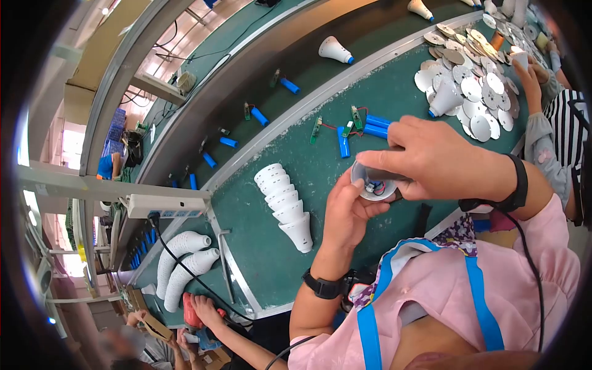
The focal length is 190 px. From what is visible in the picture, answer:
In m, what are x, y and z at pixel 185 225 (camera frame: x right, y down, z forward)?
(-0.420, 0.143, 0.551)

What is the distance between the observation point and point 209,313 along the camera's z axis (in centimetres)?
41.6

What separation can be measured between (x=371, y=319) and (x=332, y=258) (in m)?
0.104

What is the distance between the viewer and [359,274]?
9.78 inches

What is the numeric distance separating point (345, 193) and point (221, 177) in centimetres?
40.4

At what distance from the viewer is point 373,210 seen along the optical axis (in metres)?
0.271

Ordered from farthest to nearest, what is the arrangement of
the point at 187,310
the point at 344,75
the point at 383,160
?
the point at 187,310
the point at 344,75
the point at 383,160

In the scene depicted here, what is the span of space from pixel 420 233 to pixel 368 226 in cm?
10.9

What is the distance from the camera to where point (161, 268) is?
20.46 inches

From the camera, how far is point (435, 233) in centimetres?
30.2

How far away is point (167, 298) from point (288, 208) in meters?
0.683

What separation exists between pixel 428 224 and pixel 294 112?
0.391 meters

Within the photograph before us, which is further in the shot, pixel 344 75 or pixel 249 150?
pixel 249 150

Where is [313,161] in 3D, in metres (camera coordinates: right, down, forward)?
(0.014, -0.051, 0.409)

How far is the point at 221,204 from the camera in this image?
19.31 inches

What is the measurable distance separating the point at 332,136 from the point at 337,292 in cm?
30.6

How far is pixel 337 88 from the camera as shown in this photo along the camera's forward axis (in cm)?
40.5

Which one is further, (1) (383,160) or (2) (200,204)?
(2) (200,204)

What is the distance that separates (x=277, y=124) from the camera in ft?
1.485

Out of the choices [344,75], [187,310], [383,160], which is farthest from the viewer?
[187,310]

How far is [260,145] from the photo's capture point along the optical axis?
0.464 m

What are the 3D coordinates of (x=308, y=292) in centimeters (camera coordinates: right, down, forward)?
(0.3, 16.6, 26.0)

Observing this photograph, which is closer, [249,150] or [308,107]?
[308,107]
